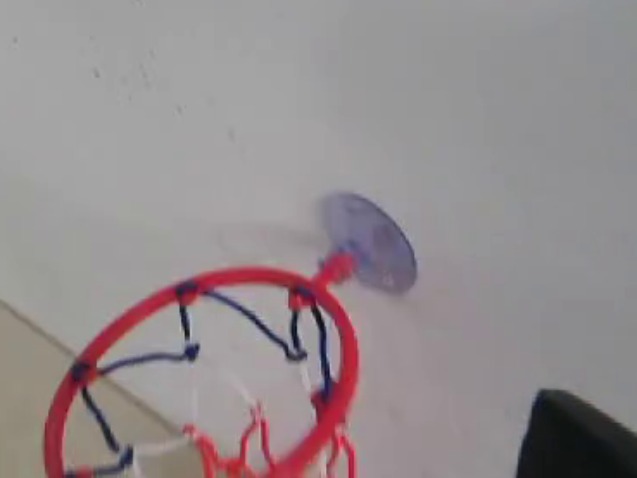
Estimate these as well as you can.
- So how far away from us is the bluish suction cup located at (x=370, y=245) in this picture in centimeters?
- 27.9 cm
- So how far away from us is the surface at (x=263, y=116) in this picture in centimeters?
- 28.6 cm
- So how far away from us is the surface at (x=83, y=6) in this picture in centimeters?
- 33.4 cm
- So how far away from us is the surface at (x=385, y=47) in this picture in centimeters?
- 22.8 cm
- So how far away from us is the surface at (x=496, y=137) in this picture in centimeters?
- 21.8 cm
